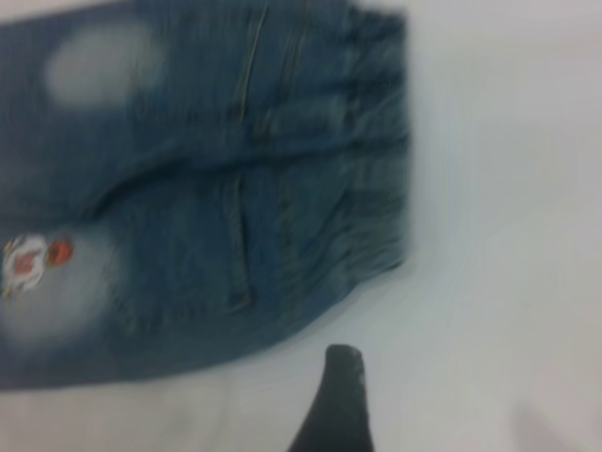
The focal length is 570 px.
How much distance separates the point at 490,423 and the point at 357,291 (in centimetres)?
11.9

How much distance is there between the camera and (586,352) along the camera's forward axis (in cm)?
34.5

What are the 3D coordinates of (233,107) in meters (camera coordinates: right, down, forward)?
(-0.051, -0.101, 0.471)

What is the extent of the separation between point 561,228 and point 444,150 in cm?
9.6

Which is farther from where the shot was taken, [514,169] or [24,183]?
[24,183]

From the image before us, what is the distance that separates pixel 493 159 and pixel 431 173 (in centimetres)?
4.3

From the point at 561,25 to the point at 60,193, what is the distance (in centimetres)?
44.0

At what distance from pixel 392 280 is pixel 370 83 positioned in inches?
6.09

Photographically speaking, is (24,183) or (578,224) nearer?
(578,224)

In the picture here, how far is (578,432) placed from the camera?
13.18 inches

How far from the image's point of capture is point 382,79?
442 mm

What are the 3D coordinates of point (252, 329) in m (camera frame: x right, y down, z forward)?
(-0.032, 0.073, 0.426)

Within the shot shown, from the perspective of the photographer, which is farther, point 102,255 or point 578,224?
point 102,255

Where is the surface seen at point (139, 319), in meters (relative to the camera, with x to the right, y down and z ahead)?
(-0.127, 0.072, 0.466)

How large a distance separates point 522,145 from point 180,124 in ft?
0.896

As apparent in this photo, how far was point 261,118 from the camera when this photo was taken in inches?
18.08

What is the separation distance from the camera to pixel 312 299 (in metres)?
0.411

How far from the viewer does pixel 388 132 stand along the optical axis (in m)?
0.426

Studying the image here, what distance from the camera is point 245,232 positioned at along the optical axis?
452 millimetres

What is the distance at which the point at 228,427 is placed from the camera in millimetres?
416

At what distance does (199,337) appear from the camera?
441 mm
